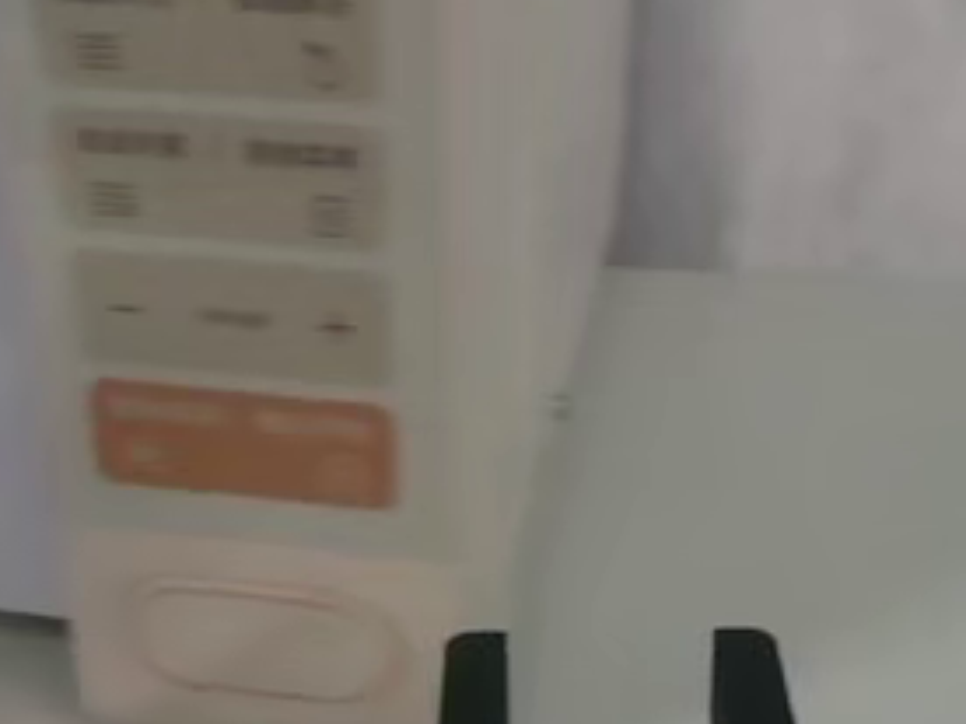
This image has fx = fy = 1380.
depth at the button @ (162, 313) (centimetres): 24.6
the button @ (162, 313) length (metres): 0.057
